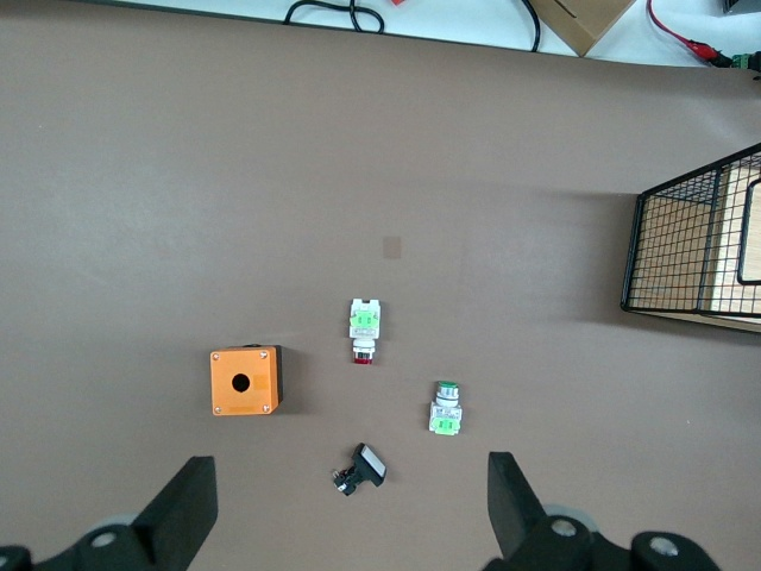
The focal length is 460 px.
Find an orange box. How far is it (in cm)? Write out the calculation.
Pixel: (246, 375)
Edge pixels: (211, 380), (281, 380)
Span in pixels = 281 - 211 = 70 px
True span ≈ 8.2 cm
Depth = focal length * true span / span in pixels = 460 * 8.2 / 70 = 53.9 cm
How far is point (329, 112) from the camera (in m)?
0.610
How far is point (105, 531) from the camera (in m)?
0.105
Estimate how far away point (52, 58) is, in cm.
60.9
